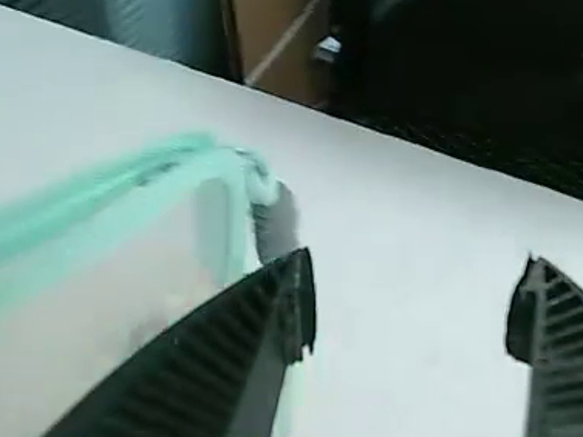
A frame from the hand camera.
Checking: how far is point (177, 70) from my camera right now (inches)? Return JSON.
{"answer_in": 23.0}
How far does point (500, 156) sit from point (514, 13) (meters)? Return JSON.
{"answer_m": 0.181}
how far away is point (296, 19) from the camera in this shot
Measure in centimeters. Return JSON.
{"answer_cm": 132.5}
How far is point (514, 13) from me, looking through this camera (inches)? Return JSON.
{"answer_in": 20.4}
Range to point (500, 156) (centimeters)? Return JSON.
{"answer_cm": 66.6}
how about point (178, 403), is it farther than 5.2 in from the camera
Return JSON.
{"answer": false}
